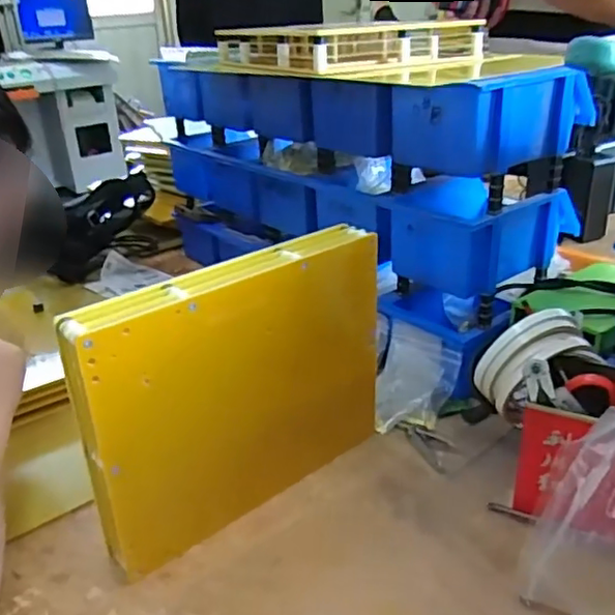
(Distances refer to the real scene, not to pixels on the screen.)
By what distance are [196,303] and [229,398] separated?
0.09 m

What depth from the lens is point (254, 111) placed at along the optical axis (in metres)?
0.73

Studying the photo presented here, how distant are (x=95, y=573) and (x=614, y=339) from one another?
446 millimetres

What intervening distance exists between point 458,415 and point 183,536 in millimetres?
279

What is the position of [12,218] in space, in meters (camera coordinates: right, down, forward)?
(-0.294, -0.088, 0.622)

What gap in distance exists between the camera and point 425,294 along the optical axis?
0.68 m

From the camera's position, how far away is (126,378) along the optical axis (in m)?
0.38

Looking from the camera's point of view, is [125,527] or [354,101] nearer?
[125,527]

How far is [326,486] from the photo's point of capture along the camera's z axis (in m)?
0.51

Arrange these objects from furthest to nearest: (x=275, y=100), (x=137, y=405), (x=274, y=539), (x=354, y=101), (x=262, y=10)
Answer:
(x=262, y=10) → (x=275, y=100) → (x=354, y=101) → (x=274, y=539) → (x=137, y=405)

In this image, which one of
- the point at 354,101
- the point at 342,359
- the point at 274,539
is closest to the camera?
the point at 274,539

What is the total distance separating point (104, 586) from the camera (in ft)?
1.41

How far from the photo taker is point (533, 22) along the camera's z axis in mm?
1208

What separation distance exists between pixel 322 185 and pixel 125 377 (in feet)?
1.19

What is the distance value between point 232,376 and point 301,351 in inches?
2.60

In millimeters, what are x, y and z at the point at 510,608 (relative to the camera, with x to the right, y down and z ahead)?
(131, 193, 400)

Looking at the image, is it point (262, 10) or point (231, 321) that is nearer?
point (231, 321)

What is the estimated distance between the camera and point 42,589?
16.89 inches

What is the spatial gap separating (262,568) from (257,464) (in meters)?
0.08

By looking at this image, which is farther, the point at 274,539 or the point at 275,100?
the point at 275,100

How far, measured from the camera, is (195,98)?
2.661 ft

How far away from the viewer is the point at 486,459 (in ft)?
1.72

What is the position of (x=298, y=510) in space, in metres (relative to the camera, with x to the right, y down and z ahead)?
(-0.007, 0.159, 0.487)
